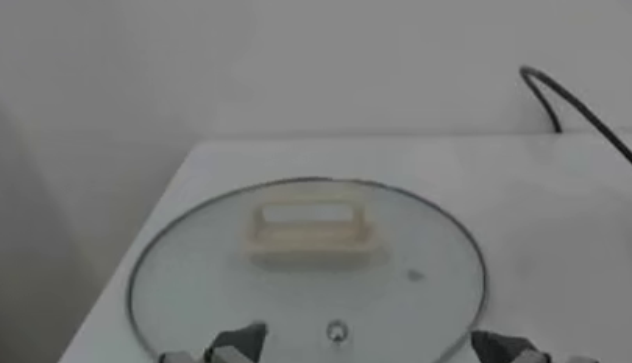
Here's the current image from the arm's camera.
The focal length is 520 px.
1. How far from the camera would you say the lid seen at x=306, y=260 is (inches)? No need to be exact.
Around 16 inches.
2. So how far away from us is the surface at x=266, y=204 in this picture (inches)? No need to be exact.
Roughly 16 inches.
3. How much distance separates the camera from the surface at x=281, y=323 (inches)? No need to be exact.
Estimated at 14 inches.
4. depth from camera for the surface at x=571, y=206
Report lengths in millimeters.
Maybe 486 millimeters.
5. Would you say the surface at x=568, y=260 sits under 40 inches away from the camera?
Yes
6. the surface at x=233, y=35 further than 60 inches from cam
No
